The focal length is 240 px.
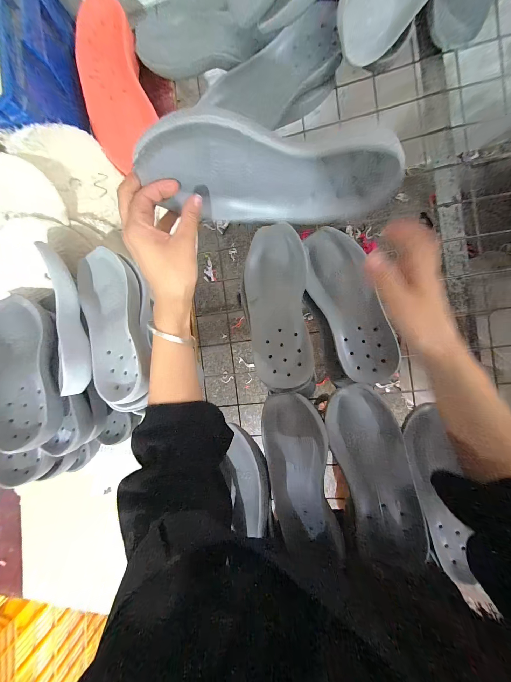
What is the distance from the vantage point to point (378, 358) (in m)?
0.400

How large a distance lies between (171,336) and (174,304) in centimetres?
3.7

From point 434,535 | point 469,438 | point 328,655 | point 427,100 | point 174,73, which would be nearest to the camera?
point 469,438

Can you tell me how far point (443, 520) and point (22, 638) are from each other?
113.4 centimetres

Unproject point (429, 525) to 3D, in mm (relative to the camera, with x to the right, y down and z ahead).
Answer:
(269, 285, 376)

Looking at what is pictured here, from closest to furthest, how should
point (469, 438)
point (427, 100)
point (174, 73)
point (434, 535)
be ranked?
point (469, 438) → point (434, 535) → point (427, 100) → point (174, 73)

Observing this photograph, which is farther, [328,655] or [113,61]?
[113,61]

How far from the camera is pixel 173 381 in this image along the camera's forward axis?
28.4cm

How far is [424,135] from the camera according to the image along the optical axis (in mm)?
441

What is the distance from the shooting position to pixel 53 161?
425mm

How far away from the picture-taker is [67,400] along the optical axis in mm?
416

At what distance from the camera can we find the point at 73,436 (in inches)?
16.13

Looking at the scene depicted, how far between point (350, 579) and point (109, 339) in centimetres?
49.8

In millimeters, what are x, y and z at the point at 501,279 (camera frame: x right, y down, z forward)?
(466, -117, 461)

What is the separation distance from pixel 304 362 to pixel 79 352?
357 millimetres

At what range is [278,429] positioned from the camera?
16.53 inches

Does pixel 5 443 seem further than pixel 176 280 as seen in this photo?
Yes

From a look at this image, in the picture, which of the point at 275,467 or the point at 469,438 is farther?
the point at 275,467

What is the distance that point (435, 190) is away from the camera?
437 mm

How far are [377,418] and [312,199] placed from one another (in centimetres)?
34.1

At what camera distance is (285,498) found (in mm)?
404

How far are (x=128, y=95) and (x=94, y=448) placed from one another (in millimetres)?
699

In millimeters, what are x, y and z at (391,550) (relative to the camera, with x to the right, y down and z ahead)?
(196, 301, 349)
